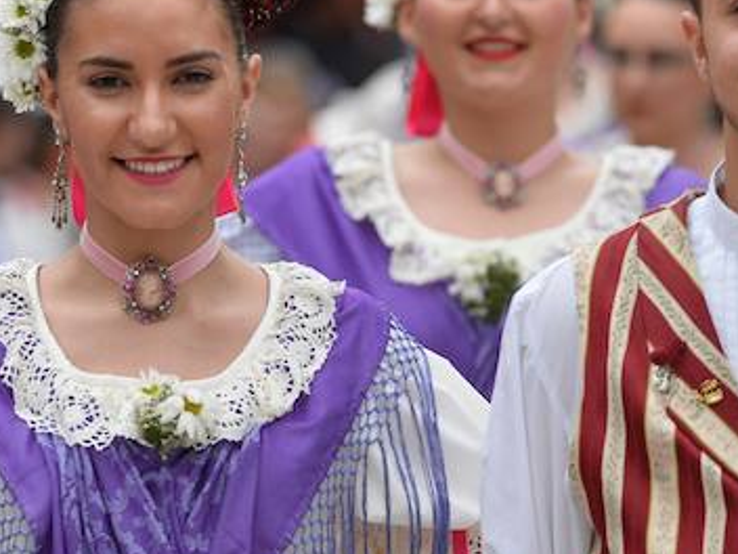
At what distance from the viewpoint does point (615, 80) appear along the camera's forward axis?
47.2ft

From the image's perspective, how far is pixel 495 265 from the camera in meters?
10.8

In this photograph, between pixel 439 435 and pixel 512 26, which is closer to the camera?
pixel 439 435

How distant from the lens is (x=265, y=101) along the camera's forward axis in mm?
19781

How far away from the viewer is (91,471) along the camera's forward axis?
7883 millimetres

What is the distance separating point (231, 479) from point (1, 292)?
1.42 feet

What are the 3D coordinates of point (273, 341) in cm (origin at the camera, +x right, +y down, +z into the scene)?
(-12, 8, 811)

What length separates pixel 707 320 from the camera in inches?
314

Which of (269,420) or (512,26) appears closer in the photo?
(269,420)

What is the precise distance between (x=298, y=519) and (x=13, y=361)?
394 mm

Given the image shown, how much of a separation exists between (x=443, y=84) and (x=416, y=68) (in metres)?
0.62

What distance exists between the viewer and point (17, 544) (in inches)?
310

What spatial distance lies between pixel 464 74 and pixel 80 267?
3022 mm

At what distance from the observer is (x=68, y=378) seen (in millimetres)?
7962

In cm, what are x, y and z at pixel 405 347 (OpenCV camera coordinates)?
(5, 9, 824)

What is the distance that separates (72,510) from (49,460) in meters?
0.07

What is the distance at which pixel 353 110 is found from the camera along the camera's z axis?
731 inches

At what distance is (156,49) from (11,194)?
14.2 m

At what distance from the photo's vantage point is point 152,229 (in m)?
8.08

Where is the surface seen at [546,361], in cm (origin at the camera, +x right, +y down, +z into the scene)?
(22, 10, 811)
